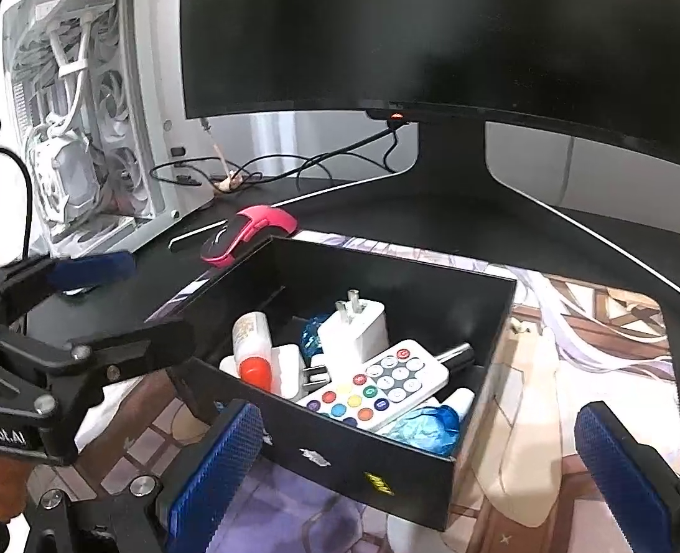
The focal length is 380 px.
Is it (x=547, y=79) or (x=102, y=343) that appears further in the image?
(x=547, y=79)

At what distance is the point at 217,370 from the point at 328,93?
0.280m

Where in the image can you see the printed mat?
(587, 488)

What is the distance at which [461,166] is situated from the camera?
451 millimetres

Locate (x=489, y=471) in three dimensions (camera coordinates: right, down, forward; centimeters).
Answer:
(7.4, 10.2, 16.8)

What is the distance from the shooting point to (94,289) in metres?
0.413

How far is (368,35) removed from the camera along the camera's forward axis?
11.35 inches

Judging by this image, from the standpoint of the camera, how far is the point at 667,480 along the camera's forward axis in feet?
0.162

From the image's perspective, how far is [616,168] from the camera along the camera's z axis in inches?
14.82

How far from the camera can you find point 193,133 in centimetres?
49.1

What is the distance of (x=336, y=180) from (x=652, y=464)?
1.912ft

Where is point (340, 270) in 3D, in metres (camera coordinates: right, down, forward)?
(0.000, -0.004, 0.250)

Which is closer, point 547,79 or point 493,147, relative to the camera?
point 547,79

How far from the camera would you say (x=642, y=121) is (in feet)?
0.671

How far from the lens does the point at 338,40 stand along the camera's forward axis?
304 mm

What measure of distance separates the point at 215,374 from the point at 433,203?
370 millimetres

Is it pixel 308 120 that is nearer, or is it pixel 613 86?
pixel 613 86

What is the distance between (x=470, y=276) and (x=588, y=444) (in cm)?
12.6

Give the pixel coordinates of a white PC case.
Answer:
[83, 113]
